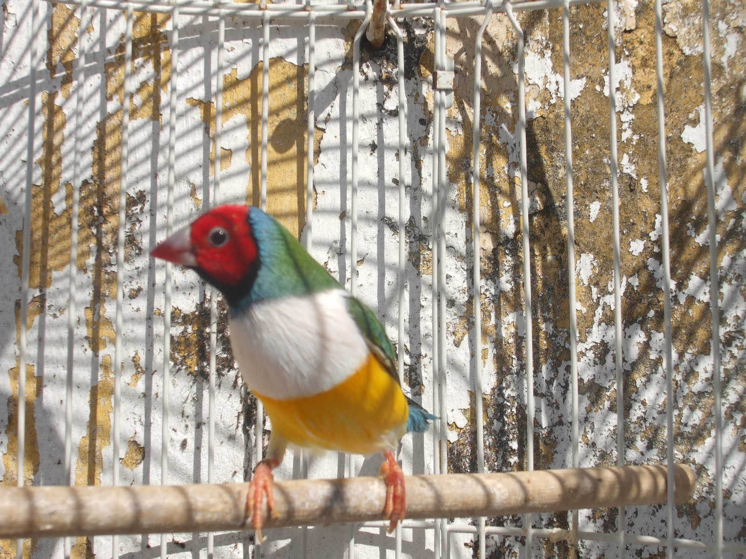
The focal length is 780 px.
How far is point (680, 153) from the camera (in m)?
0.311
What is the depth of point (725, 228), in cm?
30.7
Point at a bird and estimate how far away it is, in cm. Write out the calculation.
Location: (300, 347)
Edge pixels: (213, 210), (404, 514)
Size in pixels = √((404 − 213)² + (514 − 210)²) = 359 px
Real size ≈ 10.5 cm
Distance from the camera = focal length × real size / size in pixels = 780 × 10.5 / 359 = 22.8 cm
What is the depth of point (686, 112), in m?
0.311
